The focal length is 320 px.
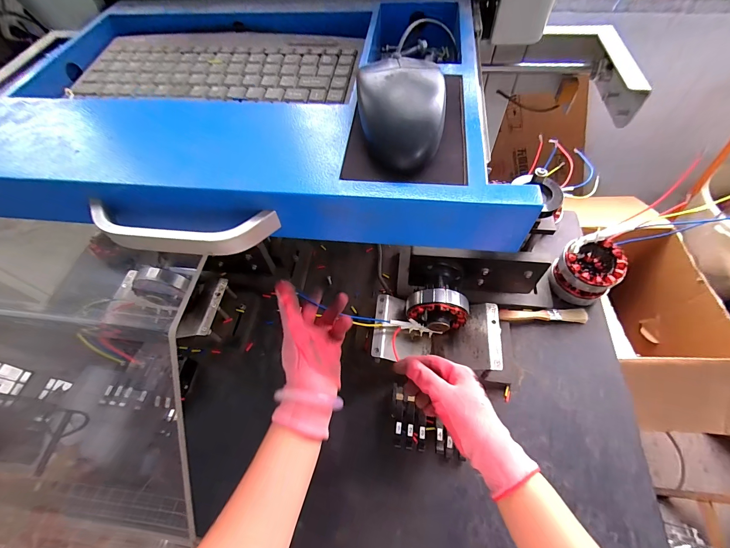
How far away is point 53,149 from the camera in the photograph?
9.37 inches

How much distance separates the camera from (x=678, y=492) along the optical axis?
98.1 cm

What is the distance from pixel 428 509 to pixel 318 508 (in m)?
0.14

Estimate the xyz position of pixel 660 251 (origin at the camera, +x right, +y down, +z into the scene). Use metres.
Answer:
(0.902, -0.069, 0.983)

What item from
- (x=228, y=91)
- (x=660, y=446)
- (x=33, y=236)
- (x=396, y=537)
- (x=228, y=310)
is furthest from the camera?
(x=660, y=446)

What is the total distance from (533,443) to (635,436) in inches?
5.35

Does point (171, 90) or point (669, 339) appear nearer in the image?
point (171, 90)

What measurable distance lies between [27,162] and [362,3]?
1.101ft

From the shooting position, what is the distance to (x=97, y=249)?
0.62 m

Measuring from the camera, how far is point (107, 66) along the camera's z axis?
339 mm

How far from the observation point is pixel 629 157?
1162 millimetres

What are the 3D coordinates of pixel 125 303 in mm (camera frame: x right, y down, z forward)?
(-383, 47, 514)

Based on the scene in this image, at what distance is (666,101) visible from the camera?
1026 millimetres

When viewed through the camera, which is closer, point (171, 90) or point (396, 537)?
point (171, 90)

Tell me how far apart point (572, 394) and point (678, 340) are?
2.553ft

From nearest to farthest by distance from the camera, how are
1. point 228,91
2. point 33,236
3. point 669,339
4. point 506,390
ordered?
point 228,91 → point 506,390 → point 33,236 → point 669,339

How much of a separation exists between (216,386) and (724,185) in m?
1.79

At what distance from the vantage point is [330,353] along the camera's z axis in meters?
0.36

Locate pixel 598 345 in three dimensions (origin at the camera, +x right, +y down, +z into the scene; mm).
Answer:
(368, 113, 508)

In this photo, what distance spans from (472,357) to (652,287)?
3.090 feet

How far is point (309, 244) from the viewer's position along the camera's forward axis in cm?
63.6

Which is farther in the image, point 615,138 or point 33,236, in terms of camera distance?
point 615,138

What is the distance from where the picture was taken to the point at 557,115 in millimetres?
1133
